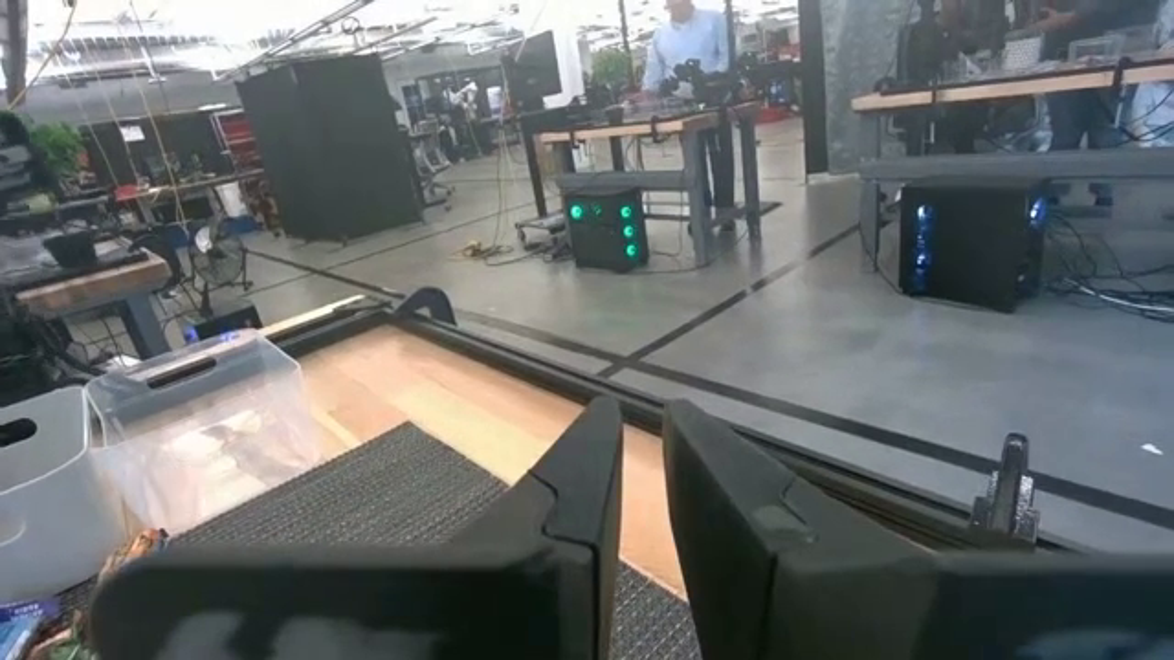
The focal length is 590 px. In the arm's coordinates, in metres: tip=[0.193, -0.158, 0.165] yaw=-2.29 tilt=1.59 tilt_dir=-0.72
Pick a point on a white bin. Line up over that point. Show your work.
White bin: pixel (63, 532)
Spot straight below the gripper: below the picture
Error right in the picture ≈ -0.366 m
Error up in the picture ≈ 0.205 m
Picture right, in the arm's axes = (cos(yaw), sin(yaw)) = (cos(-2.29), sin(-2.29)) = (-0.659, -0.752)
Picture up, in the arm's axes = (-sin(yaw), cos(yaw)) = (0.752, -0.659)
Move = error right × picture right + error up × picture up = -0.366 × (-0.659, -0.752) + 0.205 × (0.752, -0.659) = (0.395, 0.140) m
Goal = tip + move = (0.193, -0.158) + (0.395, 0.140) = (0.588, -0.018) m
Length of the move = √(0.395² + 0.140²) = 0.419 m
Lined up already (within 0.02 m)? 0.419 ≥ 0.02, so no
